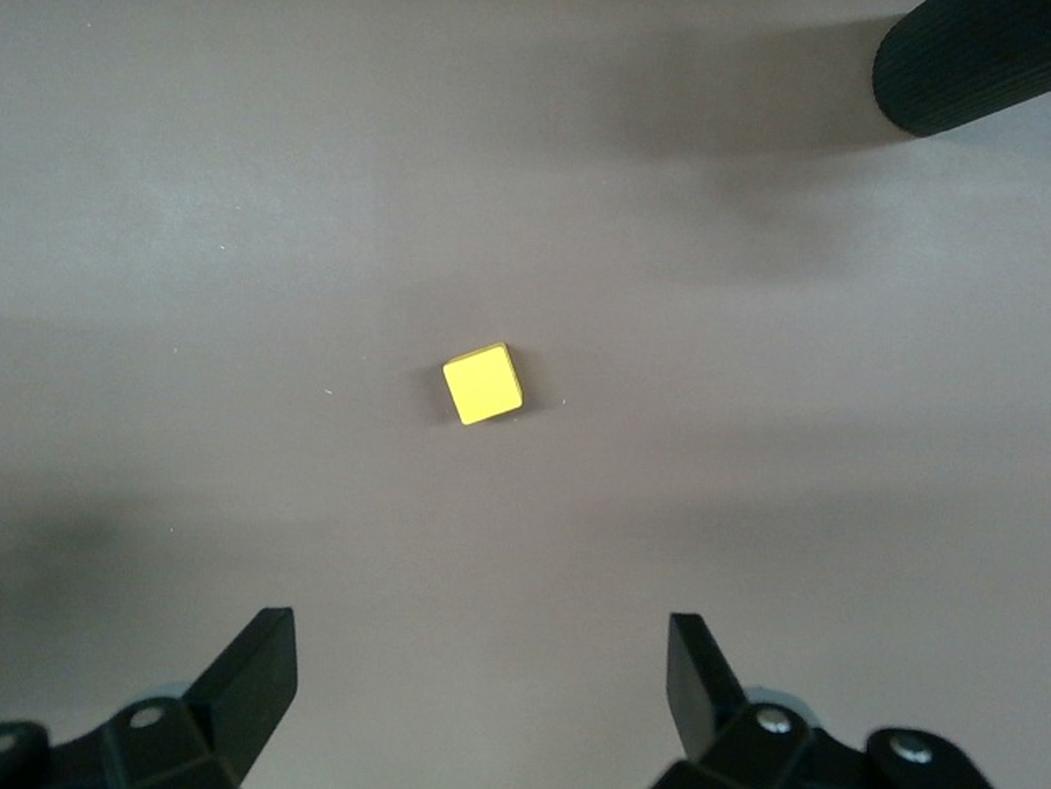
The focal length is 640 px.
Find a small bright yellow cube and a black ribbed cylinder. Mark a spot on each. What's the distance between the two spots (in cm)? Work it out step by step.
Small bright yellow cube: at (480, 377), depth ≈ 48.4 cm
Black ribbed cylinder: at (958, 61), depth ≈ 40.9 cm
Gap in the image plane ≈ 37.6 cm
Depth gap = 48.4 − 40.9 = 7.5 cm
Distance = √(gap in the image plane² + depth gap²) = √(37.6² + 7.5²) = 38.3 cm
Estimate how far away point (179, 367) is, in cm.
53.0
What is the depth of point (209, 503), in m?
0.551
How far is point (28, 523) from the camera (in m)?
0.550
